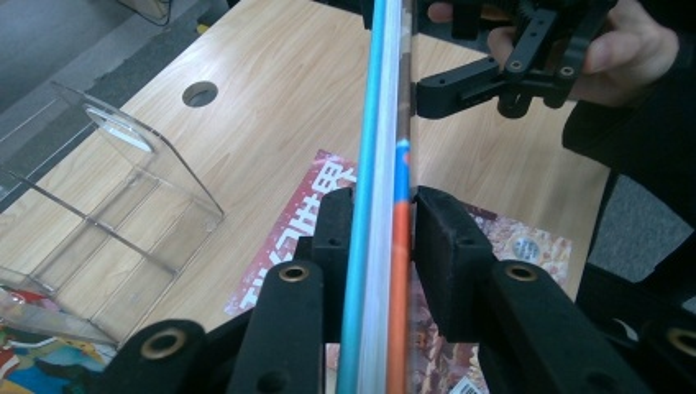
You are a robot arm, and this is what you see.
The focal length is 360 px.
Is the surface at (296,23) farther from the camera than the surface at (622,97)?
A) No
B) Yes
B)
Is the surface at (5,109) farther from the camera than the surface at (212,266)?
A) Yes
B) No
A)
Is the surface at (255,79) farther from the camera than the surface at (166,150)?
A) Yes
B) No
A)
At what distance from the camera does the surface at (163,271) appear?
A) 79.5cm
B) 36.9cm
B)
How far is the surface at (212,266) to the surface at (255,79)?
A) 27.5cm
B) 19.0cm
A)
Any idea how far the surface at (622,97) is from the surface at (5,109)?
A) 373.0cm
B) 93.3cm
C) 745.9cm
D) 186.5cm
D)
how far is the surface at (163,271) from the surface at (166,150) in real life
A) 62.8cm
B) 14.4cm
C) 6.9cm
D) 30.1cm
B)
